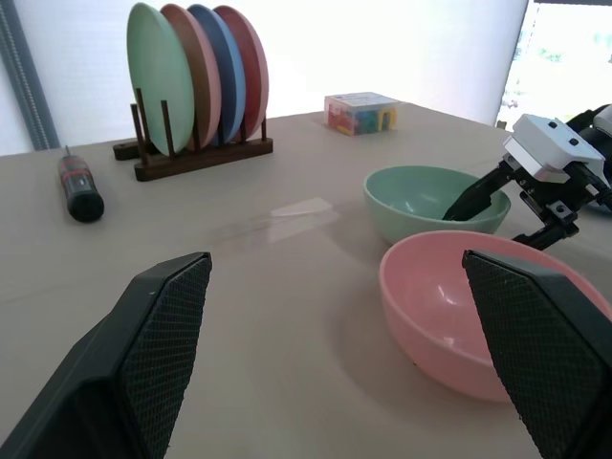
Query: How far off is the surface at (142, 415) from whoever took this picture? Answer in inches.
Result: Roughly 2.5in from the viewpoint.
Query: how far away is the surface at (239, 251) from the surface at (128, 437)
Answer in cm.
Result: roughly 31.4cm
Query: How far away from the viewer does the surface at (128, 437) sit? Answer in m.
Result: It's 0.062m away.
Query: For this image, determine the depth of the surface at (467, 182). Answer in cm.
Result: It's about 40.1cm away.
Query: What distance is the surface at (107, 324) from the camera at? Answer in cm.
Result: 6.5cm, roughly.
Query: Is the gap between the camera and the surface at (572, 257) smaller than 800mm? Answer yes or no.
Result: yes
